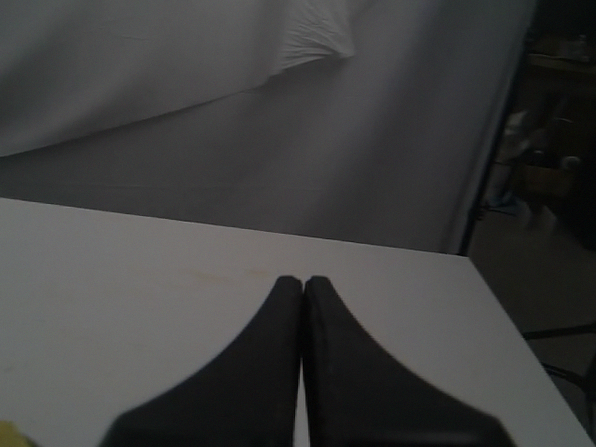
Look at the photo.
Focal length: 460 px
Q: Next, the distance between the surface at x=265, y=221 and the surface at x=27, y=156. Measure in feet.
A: About 2.2 ft
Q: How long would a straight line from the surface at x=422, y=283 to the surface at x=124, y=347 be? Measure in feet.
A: About 1.3 ft
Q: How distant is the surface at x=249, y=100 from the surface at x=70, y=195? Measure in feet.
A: About 1.9 ft
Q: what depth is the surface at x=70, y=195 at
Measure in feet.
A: About 4.3 ft
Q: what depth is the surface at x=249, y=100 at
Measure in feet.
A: About 3.9 ft
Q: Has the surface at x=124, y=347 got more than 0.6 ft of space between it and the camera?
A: Yes
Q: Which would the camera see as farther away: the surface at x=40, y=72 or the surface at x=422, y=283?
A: The surface at x=40, y=72
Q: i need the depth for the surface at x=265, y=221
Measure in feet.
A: About 4.4 ft
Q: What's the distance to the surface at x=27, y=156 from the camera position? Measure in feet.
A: About 4.2 ft
